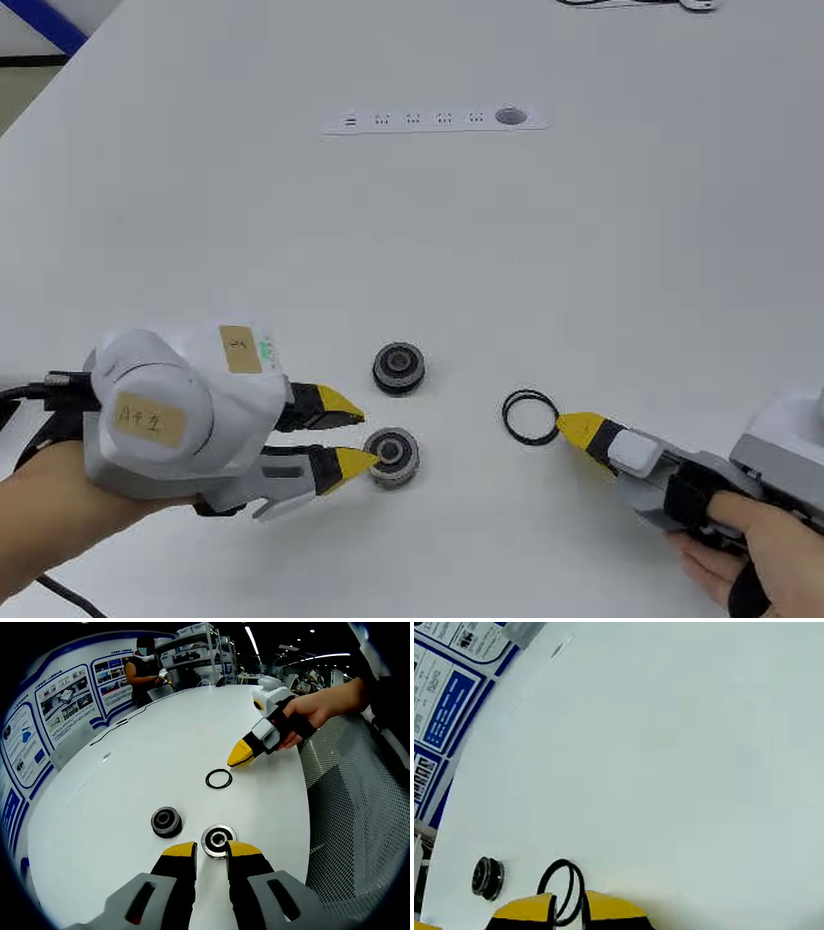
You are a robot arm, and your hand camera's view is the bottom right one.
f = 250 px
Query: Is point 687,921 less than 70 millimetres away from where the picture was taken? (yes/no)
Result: no
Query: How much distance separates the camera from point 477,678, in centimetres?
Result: 193.3 centimetres
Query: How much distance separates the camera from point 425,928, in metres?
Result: 0.143 metres
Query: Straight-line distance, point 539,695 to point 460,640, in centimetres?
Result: 202.2 centimetres
